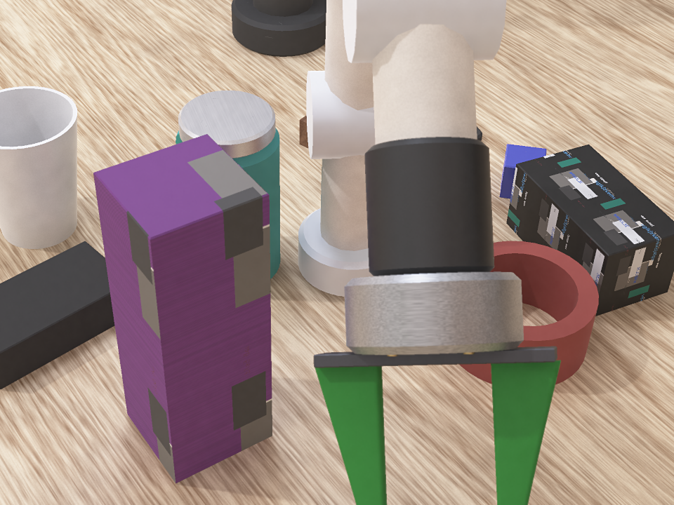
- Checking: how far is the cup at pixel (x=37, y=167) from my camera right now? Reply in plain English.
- Depth: 80.2 cm.
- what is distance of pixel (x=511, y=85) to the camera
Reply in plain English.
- It's roughly 106.7 cm from the lens.
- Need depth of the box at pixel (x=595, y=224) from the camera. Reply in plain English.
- It's about 80.7 cm away.
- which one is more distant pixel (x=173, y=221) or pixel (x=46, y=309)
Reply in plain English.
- Pixel (x=46, y=309) is further.
